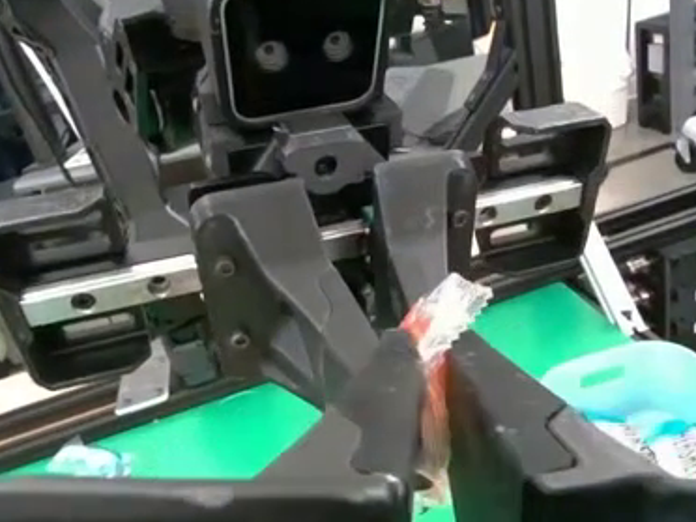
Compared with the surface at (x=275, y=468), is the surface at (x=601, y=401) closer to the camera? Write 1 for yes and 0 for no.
0
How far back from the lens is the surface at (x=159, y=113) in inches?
11.0 inches.
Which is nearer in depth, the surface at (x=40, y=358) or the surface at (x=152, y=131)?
The surface at (x=40, y=358).
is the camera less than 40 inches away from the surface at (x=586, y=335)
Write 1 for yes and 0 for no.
1
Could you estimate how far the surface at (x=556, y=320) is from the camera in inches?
21.8 inches.
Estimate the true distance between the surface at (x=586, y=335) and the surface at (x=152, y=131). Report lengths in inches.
15.9 inches.
